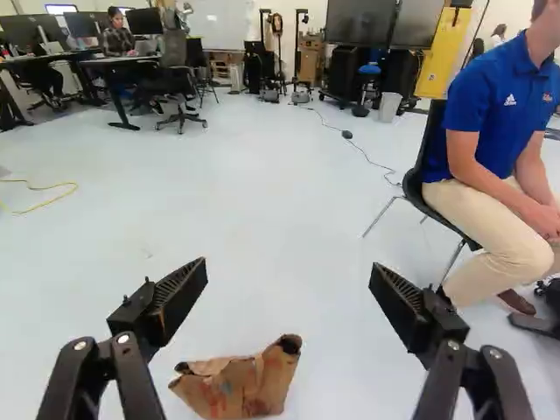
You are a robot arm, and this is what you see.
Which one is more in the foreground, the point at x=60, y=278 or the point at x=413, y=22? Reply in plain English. When the point at x=60, y=278 and the point at x=413, y=22 are compared by distance to the camera, the closer is the point at x=60, y=278.
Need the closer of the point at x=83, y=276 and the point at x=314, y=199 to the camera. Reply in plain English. Looking at the point at x=83, y=276 and the point at x=314, y=199, the camera sits closer to the point at x=83, y=276.
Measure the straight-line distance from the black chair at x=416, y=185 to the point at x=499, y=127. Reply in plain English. The estimated distance from the point at x=499, y=127 to the black chair at x=416, y=185 is 34.9 cm.
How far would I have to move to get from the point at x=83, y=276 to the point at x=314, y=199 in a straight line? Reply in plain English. The distance separating the point at x=83, y=276 and the point at x=314, y=199 is roughly 143.4 cm.
